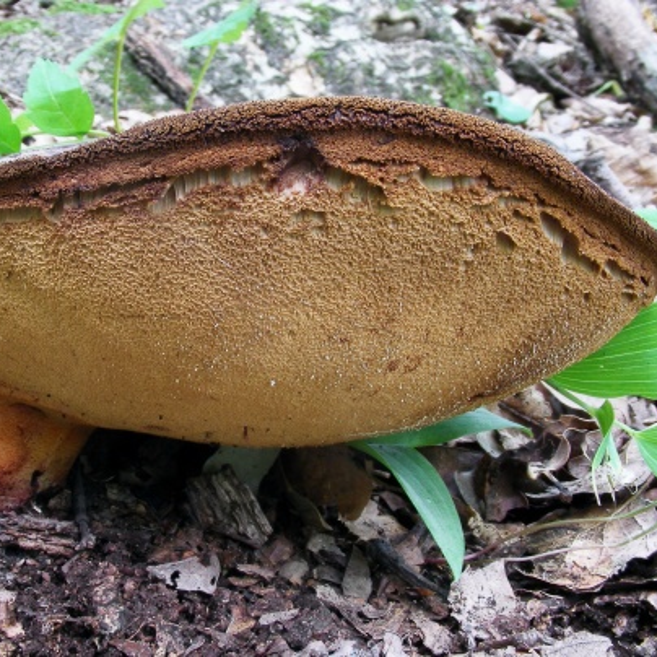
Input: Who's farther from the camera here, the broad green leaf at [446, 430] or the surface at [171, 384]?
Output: The broad green leaf at [446, 430]
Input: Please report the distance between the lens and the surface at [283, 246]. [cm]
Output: 18.6 centimetres
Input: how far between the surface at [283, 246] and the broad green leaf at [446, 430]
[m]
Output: 0.100 metres
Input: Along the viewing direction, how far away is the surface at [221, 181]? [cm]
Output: 18.2 centimetres
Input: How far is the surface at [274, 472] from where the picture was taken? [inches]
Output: 11.1 inches
